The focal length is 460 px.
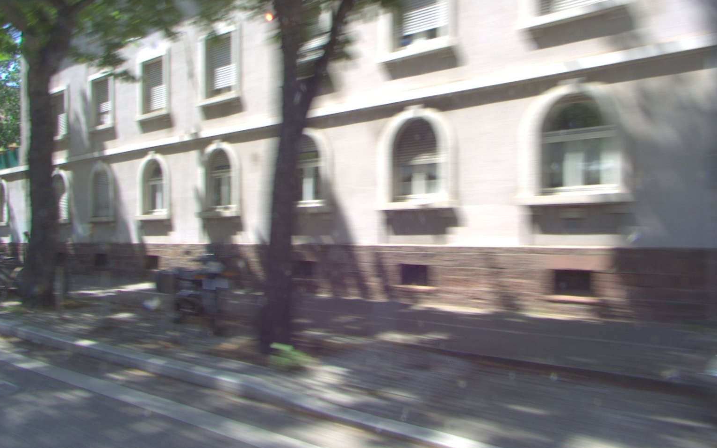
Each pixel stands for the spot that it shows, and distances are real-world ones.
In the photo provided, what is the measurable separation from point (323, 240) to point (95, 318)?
467cm

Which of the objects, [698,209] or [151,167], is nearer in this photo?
[698,209]

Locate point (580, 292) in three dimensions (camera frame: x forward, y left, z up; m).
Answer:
(7.53, -3.74, -1.11)

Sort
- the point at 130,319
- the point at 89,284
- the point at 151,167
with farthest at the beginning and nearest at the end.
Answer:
the point at 151,167
the point at 89,284
the point at 130,319

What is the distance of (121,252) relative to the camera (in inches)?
609

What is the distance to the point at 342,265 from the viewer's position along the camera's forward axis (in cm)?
1021

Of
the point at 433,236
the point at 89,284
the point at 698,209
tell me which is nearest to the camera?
the point at 698,209

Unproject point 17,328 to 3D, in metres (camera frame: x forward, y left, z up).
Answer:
(7.62, 5.44, -1.61)

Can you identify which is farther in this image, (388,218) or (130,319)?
(388,218)

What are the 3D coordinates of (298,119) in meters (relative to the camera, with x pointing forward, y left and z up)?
(5.54, 0.71, 1.20)

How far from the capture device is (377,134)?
32.2 ft

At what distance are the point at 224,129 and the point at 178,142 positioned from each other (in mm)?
2088

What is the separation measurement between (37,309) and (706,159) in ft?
37.6

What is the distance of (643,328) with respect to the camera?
21.2ft

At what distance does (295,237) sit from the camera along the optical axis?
562 centimetres

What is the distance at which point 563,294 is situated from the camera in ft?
25.1

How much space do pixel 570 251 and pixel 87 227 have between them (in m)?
16.2

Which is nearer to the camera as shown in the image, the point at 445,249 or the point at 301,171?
the point at 301,171

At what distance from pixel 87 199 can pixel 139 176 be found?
135 inches

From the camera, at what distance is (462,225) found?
8.69 meters

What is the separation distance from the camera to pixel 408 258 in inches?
365

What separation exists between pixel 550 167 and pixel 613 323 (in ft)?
8.99

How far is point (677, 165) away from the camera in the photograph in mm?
6711
